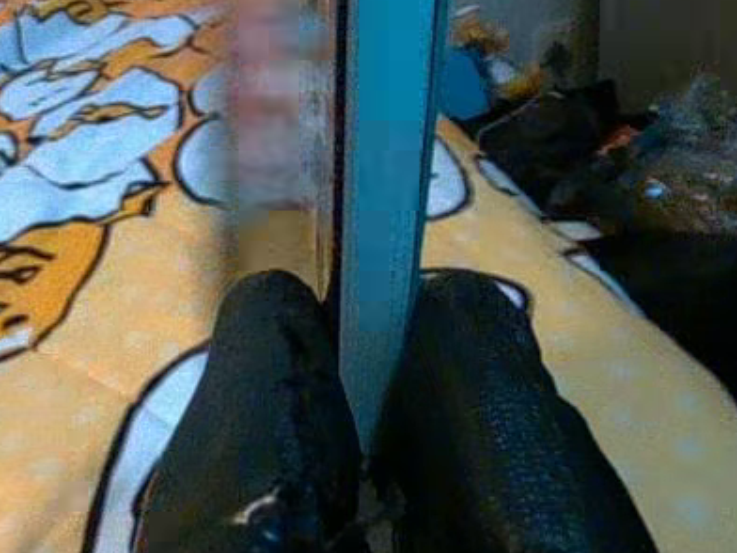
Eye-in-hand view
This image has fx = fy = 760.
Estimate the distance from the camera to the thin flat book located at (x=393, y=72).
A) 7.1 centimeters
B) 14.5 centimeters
A
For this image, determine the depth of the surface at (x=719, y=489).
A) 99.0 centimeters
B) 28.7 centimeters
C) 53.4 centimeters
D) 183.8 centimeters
B
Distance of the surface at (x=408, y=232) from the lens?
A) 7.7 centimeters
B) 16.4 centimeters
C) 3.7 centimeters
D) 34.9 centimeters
A
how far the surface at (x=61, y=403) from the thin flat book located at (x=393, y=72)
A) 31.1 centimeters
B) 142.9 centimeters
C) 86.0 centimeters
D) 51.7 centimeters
A
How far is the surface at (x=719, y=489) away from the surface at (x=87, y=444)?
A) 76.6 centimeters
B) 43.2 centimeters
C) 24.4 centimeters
C
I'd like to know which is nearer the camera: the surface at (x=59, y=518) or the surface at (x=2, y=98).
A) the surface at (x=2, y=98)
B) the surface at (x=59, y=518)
B
